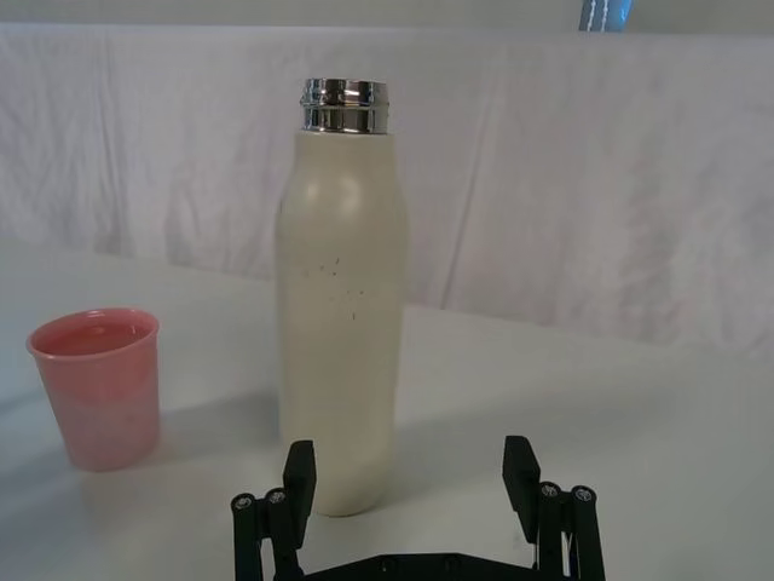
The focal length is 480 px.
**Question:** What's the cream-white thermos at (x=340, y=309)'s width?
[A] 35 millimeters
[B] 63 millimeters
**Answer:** [B] 63 millimeters

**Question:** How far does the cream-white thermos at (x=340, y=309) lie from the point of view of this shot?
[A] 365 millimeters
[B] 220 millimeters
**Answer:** [B] 220 millimeters

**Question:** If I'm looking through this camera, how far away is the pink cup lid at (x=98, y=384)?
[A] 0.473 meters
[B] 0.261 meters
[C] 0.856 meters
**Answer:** [B] 0.261 meters

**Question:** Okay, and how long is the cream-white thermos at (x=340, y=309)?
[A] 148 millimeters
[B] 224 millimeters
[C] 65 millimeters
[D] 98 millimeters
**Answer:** [B] 224 millimeters

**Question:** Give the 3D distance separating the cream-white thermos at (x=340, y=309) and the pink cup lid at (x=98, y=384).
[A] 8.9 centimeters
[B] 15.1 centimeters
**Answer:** [B] 15.1 centimeters

